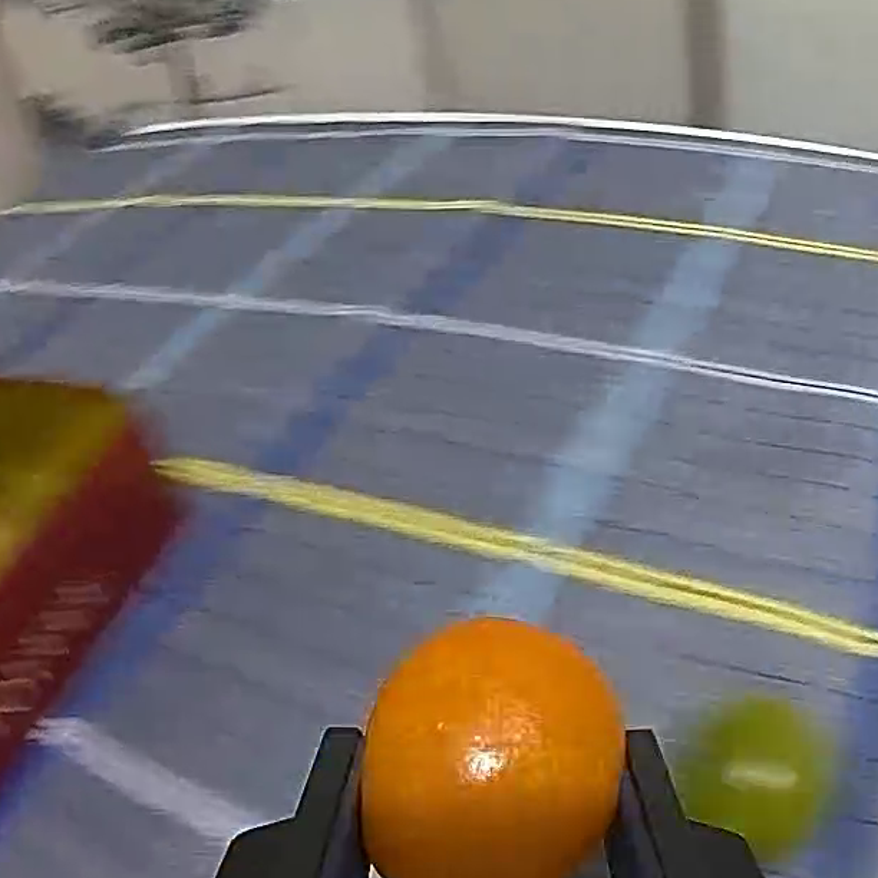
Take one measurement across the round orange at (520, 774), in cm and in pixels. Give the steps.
True span ~ 3.1 cm
Edge pixels: (364, 752), (616, 788)
Span in pixels = sqrt((616 - 364)**2 + (788 - 752)**2) = 255 px
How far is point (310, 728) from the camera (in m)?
0.227
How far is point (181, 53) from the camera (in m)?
1.269
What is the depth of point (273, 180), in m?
0.520
